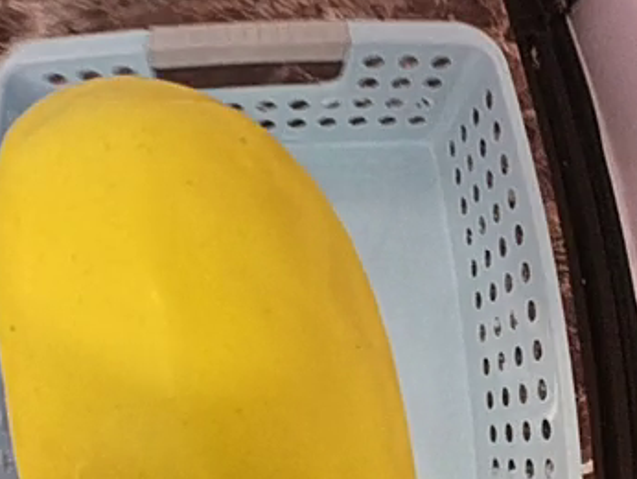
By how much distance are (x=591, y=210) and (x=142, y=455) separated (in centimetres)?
34.8

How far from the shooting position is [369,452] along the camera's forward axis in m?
0.081

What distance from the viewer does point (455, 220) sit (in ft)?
0.985

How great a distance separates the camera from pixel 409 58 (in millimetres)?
259

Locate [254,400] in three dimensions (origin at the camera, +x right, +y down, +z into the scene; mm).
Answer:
(-7, 19, 73)

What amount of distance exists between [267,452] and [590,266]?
325 mm

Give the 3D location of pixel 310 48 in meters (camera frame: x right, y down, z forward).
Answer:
(-0.002, -0.075, 0.243)

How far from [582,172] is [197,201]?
0.344 metres

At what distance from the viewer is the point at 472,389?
281 millimetres

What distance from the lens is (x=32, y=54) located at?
0.741 ft

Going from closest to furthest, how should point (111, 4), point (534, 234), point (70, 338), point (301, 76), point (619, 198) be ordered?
point (70, 338), point (534, 234), point (301, 76), point (111, 4), point (619, 198)

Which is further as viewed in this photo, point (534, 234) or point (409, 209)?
point (409, 209)

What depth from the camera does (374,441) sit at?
0.269ft

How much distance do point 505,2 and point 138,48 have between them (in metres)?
0.247

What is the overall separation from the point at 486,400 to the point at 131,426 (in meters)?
0.225

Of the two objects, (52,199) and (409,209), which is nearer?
(52,199)

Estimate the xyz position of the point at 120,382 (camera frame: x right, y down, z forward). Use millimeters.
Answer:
(-23, 17, 71)

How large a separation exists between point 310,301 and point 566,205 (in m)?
0.320

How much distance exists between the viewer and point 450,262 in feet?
0.994

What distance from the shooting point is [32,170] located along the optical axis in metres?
0.077

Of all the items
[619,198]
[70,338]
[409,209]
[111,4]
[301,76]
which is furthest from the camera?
[619,198]

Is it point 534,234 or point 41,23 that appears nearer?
point 534,234

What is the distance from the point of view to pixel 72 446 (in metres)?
0.072
